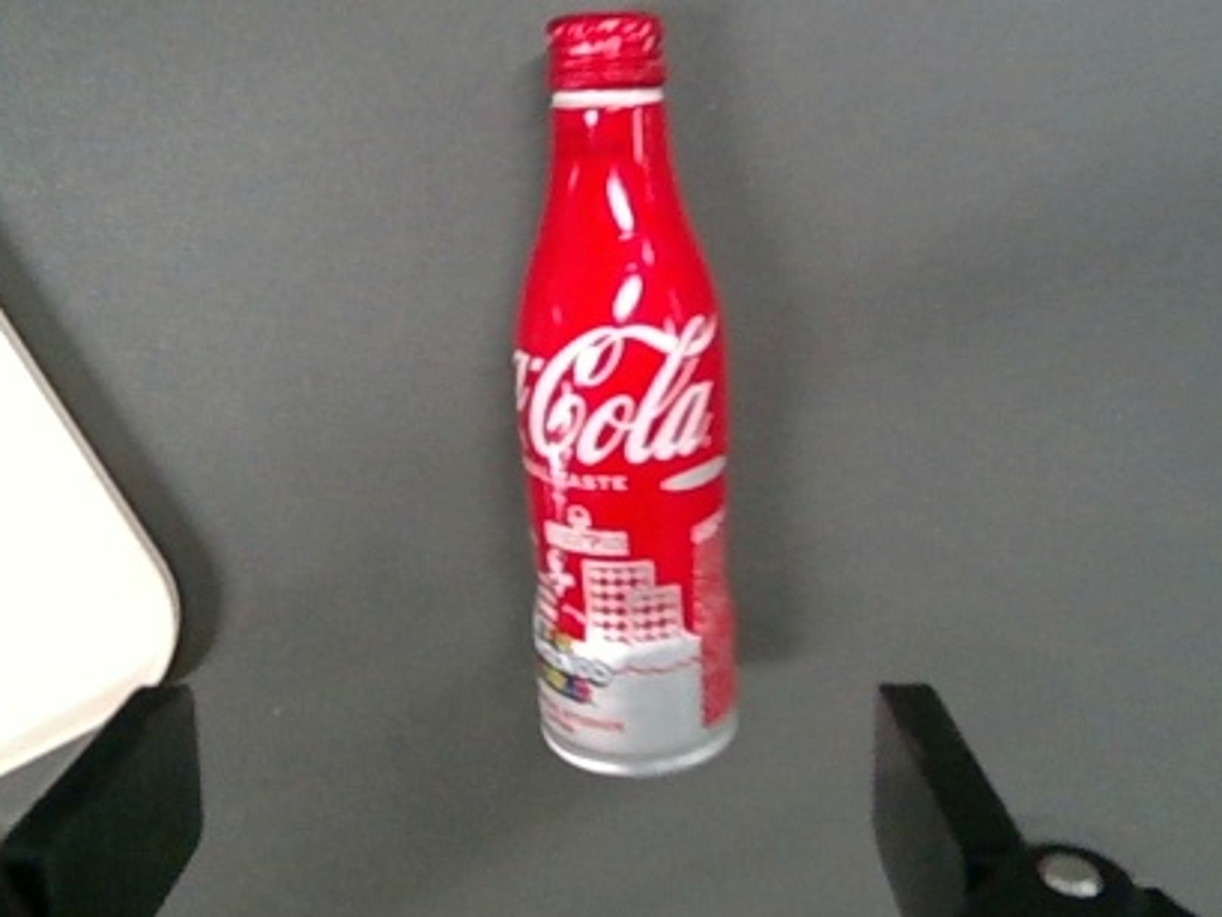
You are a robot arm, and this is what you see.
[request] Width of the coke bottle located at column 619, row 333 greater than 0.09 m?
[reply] No
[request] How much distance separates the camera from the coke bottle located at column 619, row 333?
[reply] It's about 10.4 in away.
